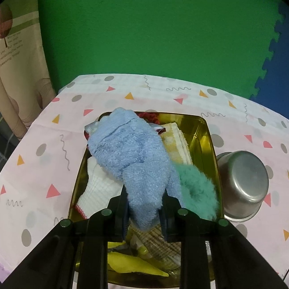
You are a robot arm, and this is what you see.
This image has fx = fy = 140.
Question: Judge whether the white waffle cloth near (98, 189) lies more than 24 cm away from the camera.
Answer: no

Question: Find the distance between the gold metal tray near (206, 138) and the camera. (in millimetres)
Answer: 193 mm

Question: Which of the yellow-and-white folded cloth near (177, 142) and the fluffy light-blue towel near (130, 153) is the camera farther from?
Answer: the yellow-and-white folded cloth

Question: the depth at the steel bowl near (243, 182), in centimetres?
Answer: 14.7 cm

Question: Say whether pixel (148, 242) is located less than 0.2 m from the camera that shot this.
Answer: yes

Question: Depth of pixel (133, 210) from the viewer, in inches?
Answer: 3.7 in

